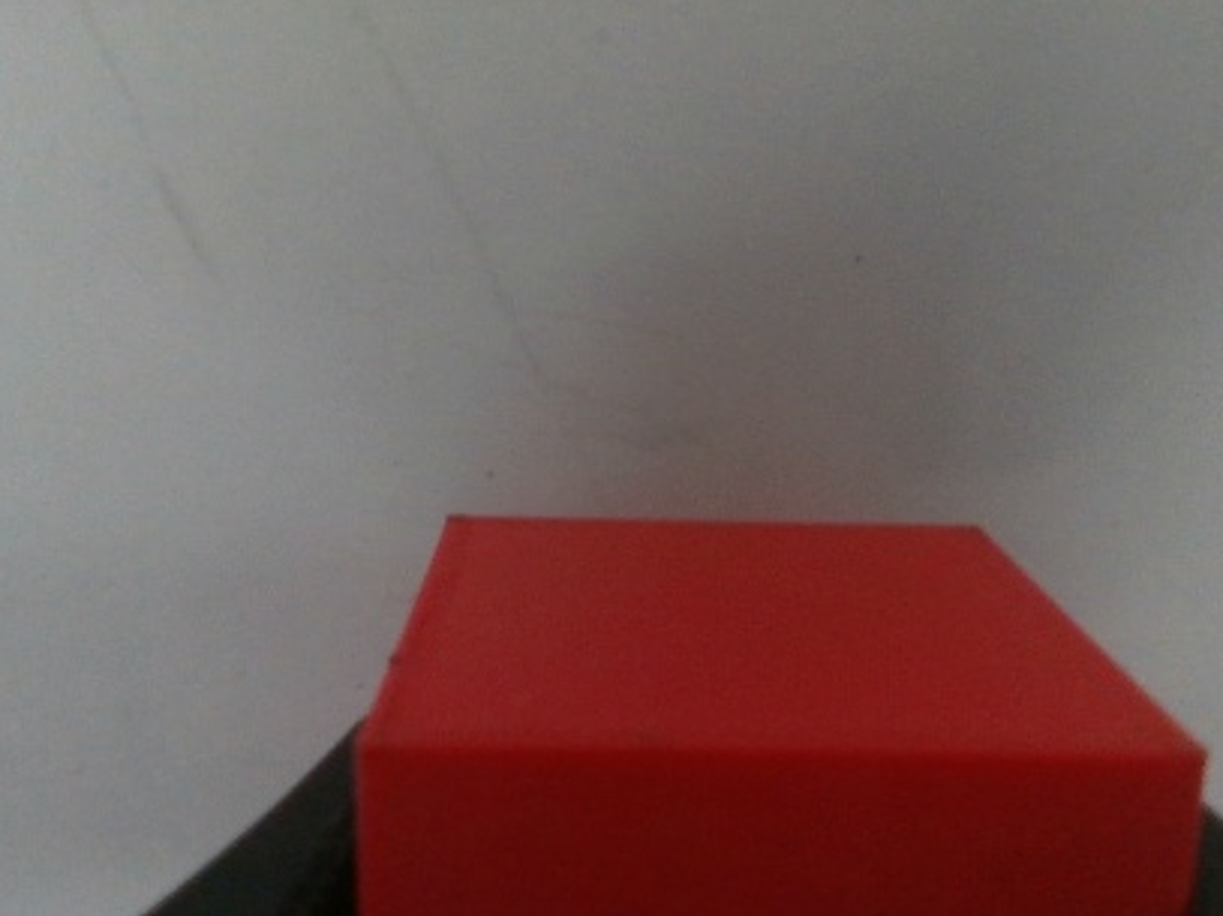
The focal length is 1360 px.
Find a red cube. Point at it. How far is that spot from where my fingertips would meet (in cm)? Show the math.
Where the fingertips would meet: pixel (719, 836), depth ≈ 11.9 cm
Red cube: pixel (773, 779), depth ≈ 8.7 cm
Forward = object depth - fingertip depth = 8.7 - 11.9 = -3.2 cm
Right of the fingertips ≈ 0.2 cm
Down from the fingertips ≈ -1.2 cm
Straight-line distance = √(forward² + right² + down²) = √((-3.2)² + 0.2² + (-1.2)²) = 3.4 cm
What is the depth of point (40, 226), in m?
0.14
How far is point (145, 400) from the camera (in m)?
0.14
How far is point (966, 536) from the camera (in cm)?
14.0
